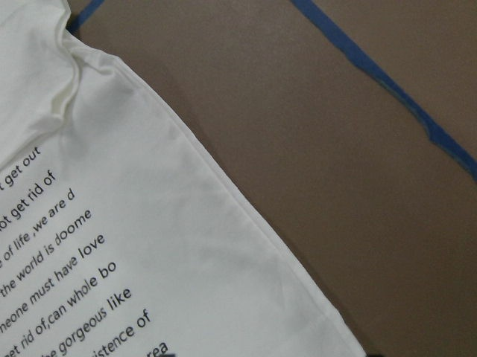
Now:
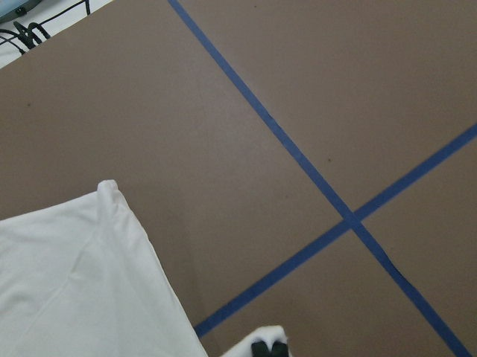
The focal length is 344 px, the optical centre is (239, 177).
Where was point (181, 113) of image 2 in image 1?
out of view
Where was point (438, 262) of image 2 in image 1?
out of view
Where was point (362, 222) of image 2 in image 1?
out of view
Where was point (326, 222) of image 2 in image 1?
out of view
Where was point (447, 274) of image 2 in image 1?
out of view
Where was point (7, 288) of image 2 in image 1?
out of view
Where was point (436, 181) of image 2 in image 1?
out of view
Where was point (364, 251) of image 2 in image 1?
out of view
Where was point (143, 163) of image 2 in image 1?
out of view
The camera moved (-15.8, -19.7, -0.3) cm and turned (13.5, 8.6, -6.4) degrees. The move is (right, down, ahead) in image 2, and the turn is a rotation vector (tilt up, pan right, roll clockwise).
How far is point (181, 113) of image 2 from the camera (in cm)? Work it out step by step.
Match in image 1: out of view, so can't triangulate
Estimated depth ≈ 37.5 cm
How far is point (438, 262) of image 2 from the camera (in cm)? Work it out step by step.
Match in image 1: out of view, so can't triangulate
Estimated depth ≈ 28.7 cm
